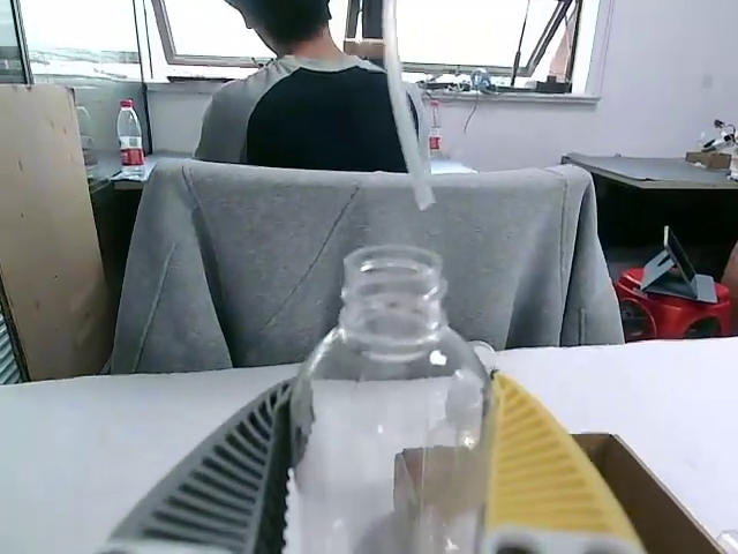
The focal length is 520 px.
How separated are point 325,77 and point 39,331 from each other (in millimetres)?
727

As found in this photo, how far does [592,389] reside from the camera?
47.9 centimetres

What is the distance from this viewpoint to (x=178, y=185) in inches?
19.57

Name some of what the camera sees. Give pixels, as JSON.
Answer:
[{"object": "clear plastic bottle", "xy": [392, 382]}, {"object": "thin translucent dip tube", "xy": [404, 104]}]

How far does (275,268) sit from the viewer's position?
0.52m

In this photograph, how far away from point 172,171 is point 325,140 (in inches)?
13.24

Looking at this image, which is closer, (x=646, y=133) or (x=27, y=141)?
(x=27, y=141)

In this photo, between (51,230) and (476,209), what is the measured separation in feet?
3.05

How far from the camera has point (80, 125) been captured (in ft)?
4.01

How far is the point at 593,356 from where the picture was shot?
1.770 ft

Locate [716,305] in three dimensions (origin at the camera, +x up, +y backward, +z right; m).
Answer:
(-0.067, -1.302, 0.864)

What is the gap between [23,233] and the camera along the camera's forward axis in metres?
0.95

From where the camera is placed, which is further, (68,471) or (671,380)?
(671,380)

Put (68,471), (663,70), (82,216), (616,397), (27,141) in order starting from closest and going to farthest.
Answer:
(68,471) → (616,397) → (27,141) → (82,216) → (663,70)

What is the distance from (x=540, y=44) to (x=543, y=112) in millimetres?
317

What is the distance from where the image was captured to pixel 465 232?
1.724ft

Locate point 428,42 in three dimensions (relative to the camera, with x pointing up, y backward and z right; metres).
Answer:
(0.999, -2.211, 0.245)

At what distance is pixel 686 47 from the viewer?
2.17 metres
